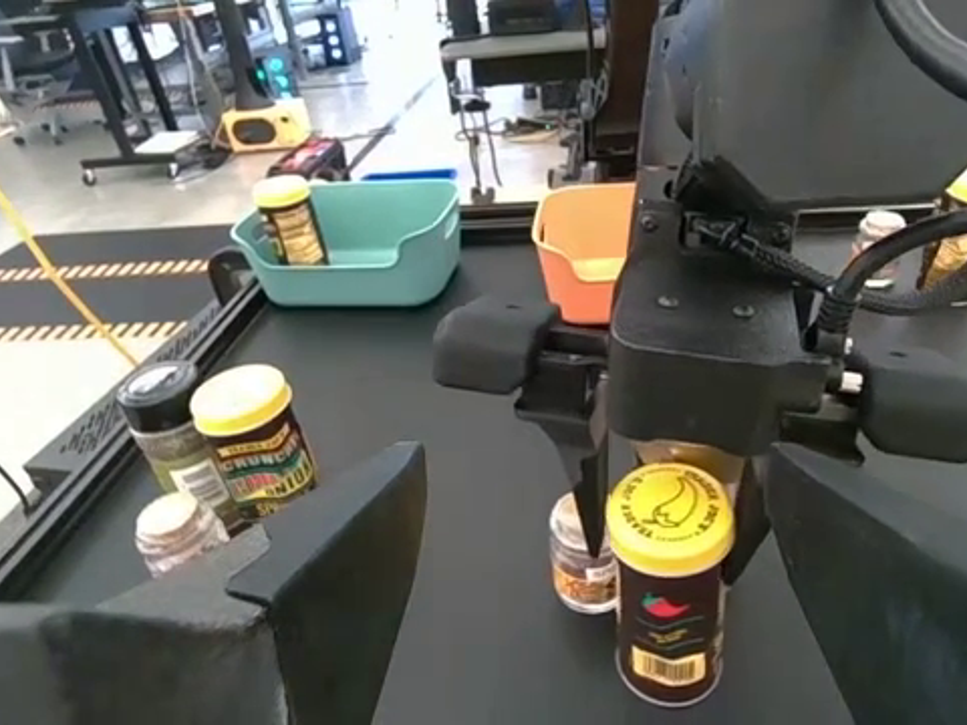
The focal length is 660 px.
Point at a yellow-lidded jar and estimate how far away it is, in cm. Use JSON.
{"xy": [671, 526], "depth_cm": 25.0}
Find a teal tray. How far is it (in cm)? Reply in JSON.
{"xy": [389, 220], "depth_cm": 71.0}
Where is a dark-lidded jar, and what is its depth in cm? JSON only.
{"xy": [156, 391], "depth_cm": 36.0}
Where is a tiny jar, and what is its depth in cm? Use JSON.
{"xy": [178, 524], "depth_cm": 33.8}
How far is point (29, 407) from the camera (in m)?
2.045
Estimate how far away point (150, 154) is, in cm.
369.3
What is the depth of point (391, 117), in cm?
388.8
